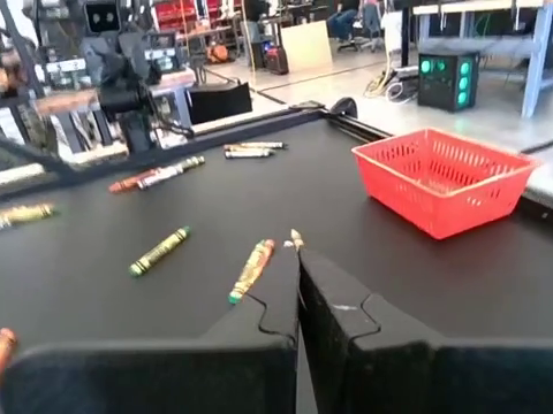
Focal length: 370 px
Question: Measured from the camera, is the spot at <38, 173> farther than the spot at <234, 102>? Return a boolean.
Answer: false

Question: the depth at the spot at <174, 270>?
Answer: That's 0.38 meters.

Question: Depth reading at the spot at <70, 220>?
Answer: It's about 0.52 meters away.

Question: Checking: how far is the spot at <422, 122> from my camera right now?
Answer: That's 3.11 meters.

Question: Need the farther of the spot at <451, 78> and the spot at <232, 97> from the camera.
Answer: Looks like the spot at <451, 78>.

